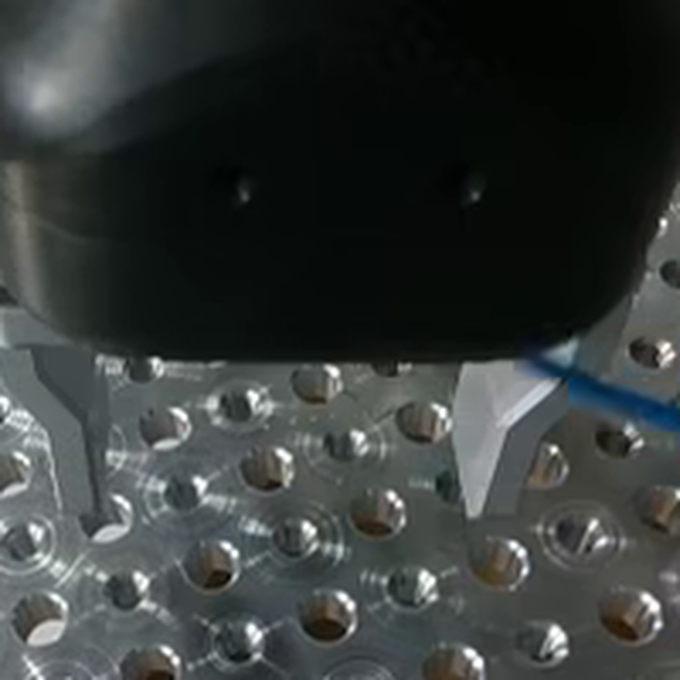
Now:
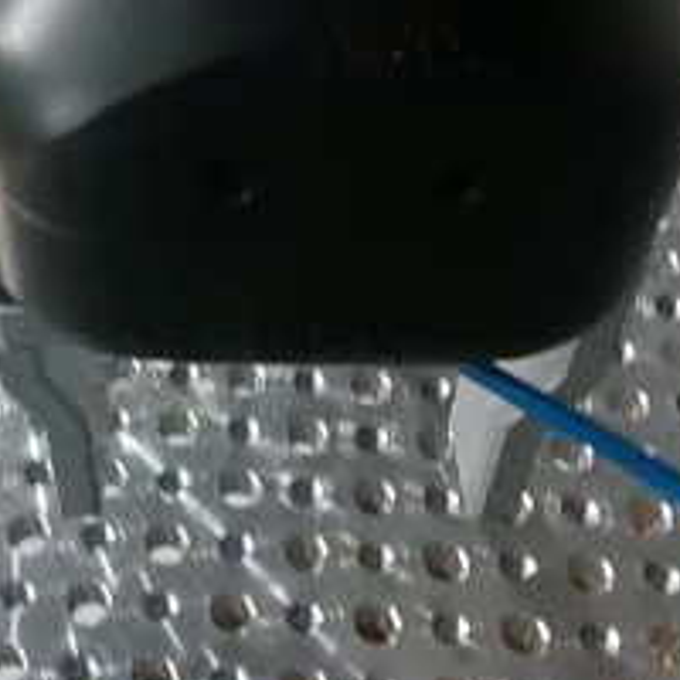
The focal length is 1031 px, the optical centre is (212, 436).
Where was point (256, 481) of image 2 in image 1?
[182, 415]
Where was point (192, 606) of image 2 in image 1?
[165, 579]
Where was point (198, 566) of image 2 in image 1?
[155, 531]
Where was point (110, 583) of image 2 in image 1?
[60, 589]
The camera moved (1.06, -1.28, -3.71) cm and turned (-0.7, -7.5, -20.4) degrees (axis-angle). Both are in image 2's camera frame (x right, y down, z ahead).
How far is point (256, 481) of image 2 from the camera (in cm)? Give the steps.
In image 1: (182, 415)
Lens distortion: small
Without the rotation = (182, 415) rotated by (0.7, 7.5, 20.4) degrees = (326, 417)
Disparity in x = 326 - 256 = 70 px
Pixels from centre = 326 - 212 = 114 px
Depth = (focal length * move right - pixels from centre * move ahead) / disparity = (1031 * 1.06 - 114 * (-3.71)) / 70 = (1092.86 - (-422.94)) / 70 = 1515.8 / 70 = 21.7 cm
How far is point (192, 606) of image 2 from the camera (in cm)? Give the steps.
In image 1: (165, 579)
Lens distortion: small
Without the rotation = (165, 579) rotated by (0.7, 7.5, 20.4) degrees = (253, 565)
Disparity in x = 253 - 192 = 61 px
Pixels from centre = 253 - 212 = 41 px
Depth = (focal length * move right - pixels from centre * move ahead) / disparity = (1031 * 1.06 - 41 * (-3.71)) / 61 = (1092.86 - (-152.11)) / 61 = 1244.97 / 61 = 20.4 cm
